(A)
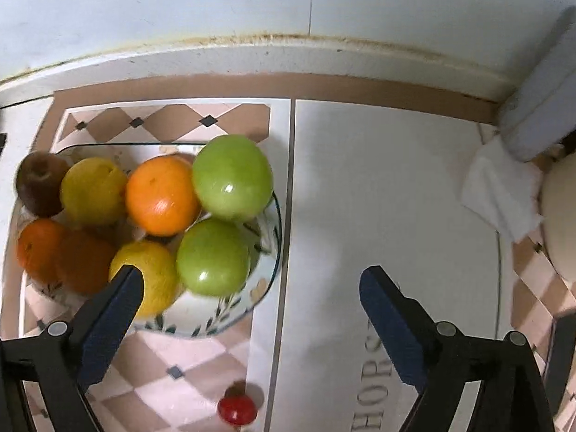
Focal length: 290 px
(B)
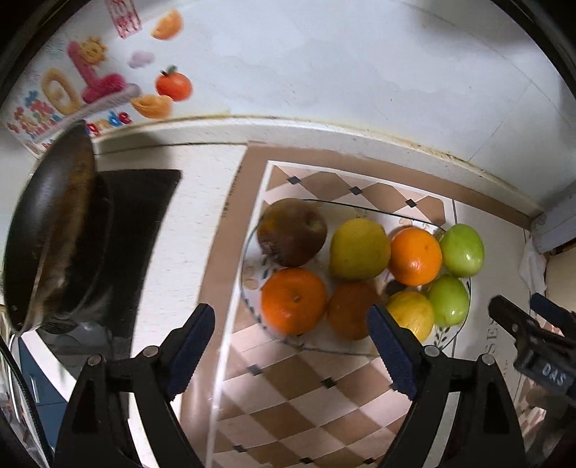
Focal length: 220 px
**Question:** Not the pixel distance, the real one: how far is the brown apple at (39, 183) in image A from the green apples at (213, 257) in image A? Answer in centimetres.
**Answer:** 17.6

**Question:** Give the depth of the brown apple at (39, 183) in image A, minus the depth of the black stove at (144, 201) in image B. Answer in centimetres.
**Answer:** -7.5

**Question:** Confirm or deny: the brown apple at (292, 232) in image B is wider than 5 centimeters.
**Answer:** yes

